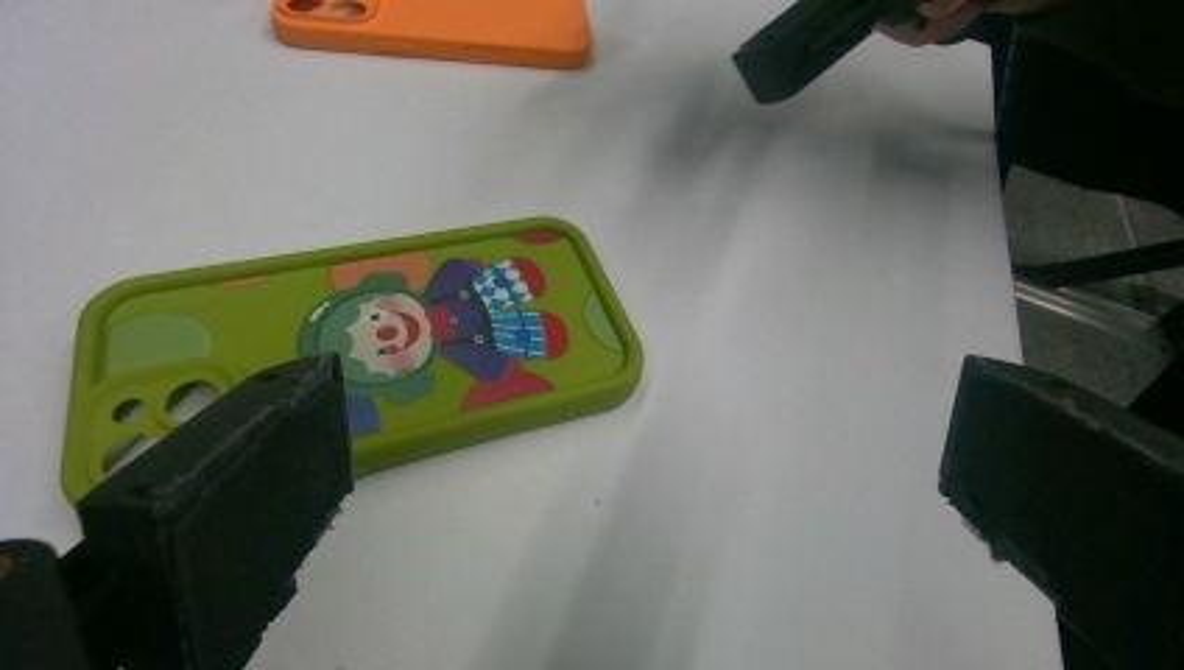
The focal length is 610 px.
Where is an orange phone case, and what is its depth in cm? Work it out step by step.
Location: (531, 34)
Edge pixels: (277, 34), (590, 34)
Size in pixels = 590 - 277 = 313 px
True size ≈ 14.9 cm
Depth = focal length · true size / size in pixels = 610 · 14.9 / 313 = 29.0 cm
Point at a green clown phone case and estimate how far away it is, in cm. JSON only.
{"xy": [470, 319], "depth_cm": 18.8}
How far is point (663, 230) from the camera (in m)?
0.243
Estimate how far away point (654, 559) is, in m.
0.163
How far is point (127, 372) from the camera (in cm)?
15.9
